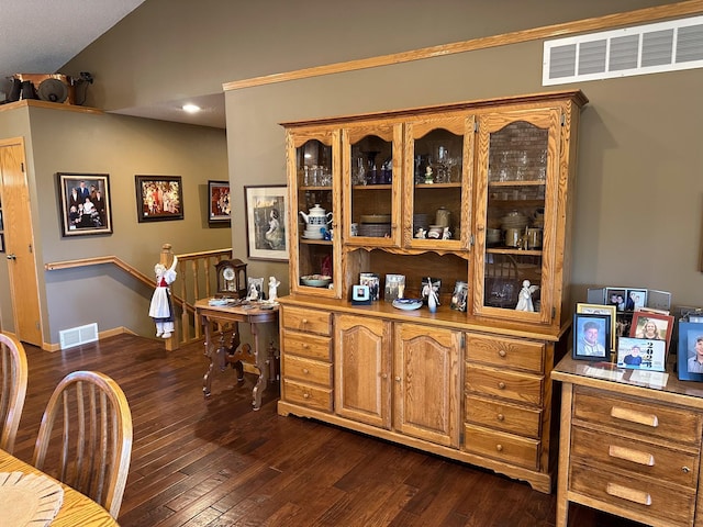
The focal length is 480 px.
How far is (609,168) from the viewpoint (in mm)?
2666

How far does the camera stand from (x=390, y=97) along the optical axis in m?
3.37

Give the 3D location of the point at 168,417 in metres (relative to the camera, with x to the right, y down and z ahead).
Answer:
(-1.31, 1.11, 3.48)

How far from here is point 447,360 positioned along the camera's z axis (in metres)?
2.75

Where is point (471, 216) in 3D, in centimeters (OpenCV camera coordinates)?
(67, -26, 271)

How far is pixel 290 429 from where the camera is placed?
128 inches

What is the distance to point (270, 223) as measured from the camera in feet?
13.6

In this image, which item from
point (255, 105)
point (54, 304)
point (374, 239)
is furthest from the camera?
point (54, 304)

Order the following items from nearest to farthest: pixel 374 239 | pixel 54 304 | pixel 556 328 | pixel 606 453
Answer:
pixel 606 453 → pixel 556 328 → pixel 374 239 → pixel 54 304

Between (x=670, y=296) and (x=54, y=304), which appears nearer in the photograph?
(x=670, y=296)

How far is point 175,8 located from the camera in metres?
4.52

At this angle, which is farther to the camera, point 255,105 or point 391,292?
point 255,105

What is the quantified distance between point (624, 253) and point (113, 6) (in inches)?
198

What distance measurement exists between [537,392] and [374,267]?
4.63 feet

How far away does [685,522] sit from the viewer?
76.7 inches

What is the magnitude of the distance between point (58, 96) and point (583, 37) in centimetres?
507

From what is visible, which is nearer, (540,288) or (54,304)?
(540,288)

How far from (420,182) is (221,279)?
2355 mm

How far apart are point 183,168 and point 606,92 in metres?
5.05

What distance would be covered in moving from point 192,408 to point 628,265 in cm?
307

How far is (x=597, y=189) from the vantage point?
271 centimetres

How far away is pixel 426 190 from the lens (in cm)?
290

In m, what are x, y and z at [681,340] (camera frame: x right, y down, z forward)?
(1.41, 0.33, 2.07)
